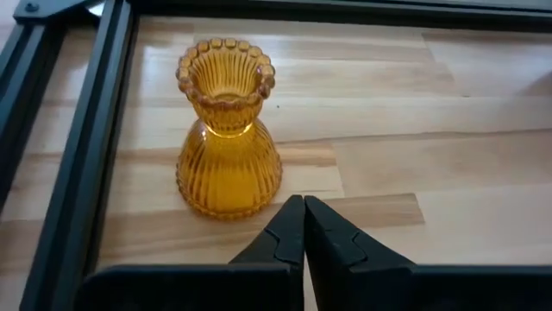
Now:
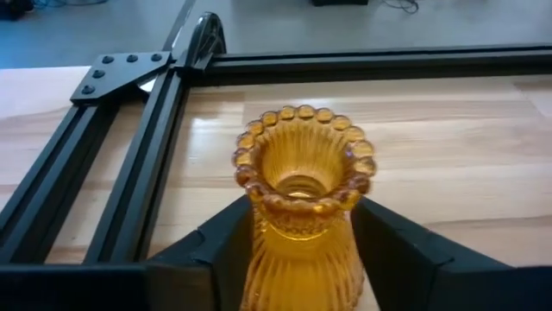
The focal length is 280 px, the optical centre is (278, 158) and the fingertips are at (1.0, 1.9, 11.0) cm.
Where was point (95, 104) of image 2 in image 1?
[42, 23]
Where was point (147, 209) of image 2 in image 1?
[111, 124]
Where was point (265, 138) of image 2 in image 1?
[200, 61]
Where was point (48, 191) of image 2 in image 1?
[12, 104]
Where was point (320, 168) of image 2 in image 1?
[242, 87]
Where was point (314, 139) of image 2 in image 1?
[236, 63]
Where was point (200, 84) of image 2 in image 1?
[150, 12]
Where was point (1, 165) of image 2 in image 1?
out of view
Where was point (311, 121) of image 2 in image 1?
[234, 50]
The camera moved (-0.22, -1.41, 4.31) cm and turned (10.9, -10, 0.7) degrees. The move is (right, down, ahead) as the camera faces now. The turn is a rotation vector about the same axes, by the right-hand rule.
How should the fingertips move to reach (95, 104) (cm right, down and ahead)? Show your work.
In image 1: (42, 23)
Lens distortion: small
Corrected for the turn = (42, 23) rotated by (-10.9, 10, -0.7) degrees = (126, 97)
Disparity in x = 126 - 95 = 31 px
Pixels from centre = 126 - 278 = -152 px
Depth = (focal length * move right - pixels from centre * move ahead) / disparity = (280 * (-0.22) - (-152) * 4.31) / 31 = (-61.6 - (-655.12)) / 31 = 593.52 / 31 = 19.1 cm
Right of the camera = (x - centre x) * depth / focal length = (95 - 278) * 19.1 / 280 = -12.5 cm
Down from the camera = (y - centre y) * depth / focal length = (104 - 158) * 19.1 / 280 = -3.7 cm
From the fingertips = (right, down, depth) - fingertips = (-12.5, -3.7, 19.1) - (1.0, 1.9, 11.0) = (-13.5, -5.6, 8.1) cm
Between the fingers? no
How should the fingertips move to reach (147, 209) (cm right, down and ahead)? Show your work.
In image 1: (111, 124)
Lens distortion: small
Corrected for the turn = (111, 124) rotated by (-10.9, 10, -0.7) degrees = (172, 180)
Disparity in y = 180 - 209 = -29 px
Pixels from centre = 180 - 158 = 22 px
Depth = (focal length * move down - pixels from centre * move ahead) / disparity = (280 * (-1.41) - 22 * 4.31) / (-29) = (-394.8 - 94.82) / (-29) = -489.62 / (-29) = 16.9 cm
Right of the camera = (x - centre x) * depth / focal length = (147 - 278) * 16.9 / 280 = -7.9 cm
Down from the camera = (y - centre y) * depth / focal length = (209 - 158) * 16.9 / 280 = 3.1 cm
From the fingertips = (right, down, depth) - fingertips = (-7.9, 3.1, 16.9) - (1.0, 1.9, 11.0) = (-8.9, 1.2, 5.9) cm
Between the fingers? no
